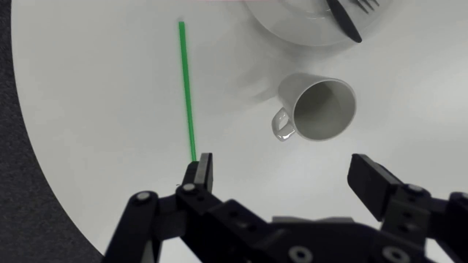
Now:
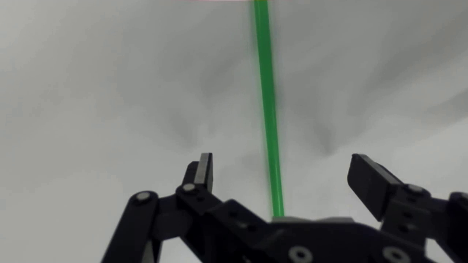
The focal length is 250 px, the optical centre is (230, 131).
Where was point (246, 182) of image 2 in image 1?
[180, 123]
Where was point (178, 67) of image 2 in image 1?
[151, 73]
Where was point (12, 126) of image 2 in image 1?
[70, 93]
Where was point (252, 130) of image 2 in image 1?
[182, 101]
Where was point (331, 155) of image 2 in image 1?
[215, 113]
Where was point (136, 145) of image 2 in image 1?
[131, 105]
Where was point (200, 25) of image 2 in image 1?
[161, 57]
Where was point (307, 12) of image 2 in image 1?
[204, 57]
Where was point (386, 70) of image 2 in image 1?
[234, 81]
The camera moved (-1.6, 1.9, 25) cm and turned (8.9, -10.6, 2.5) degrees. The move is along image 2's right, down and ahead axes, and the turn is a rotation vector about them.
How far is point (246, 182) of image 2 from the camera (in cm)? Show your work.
In image 1: (180, 123)
Lens distortion: small
Without the rotation = (180, 123) rotated by (-8.9, 10.6, -2.5) degrees = (227, 163)
Shift in x = 227 - 246 = -19 px
Pixels from centre = 227 - 230 = -3 px
Depth = (focal length * move right - pixels from centre * move ahead) / shift = (250 * (-1.6) - (-3) * 25) / (-19) = (-400 - (-75)) / (-19) = -325 / (-19) = 17.1 cm
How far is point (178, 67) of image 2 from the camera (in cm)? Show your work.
In image 1: (151, 73)
Lens distortion: small
Without the rotation = (151, 73) rotated by (-8.9, 10.6, -2.5) degrees = (199, 117)
Shift in y = 117 - 67 = 50 px
Pixels from centre = 117 - 131 = -14 px
Depth = (focal length * move down - pixels from centre * move ahead) / shift = (250 * 1.9 - (-14) * 25) / 50 = (475 - (-350)) / 50 = 825 / 50 = 16.5 cm
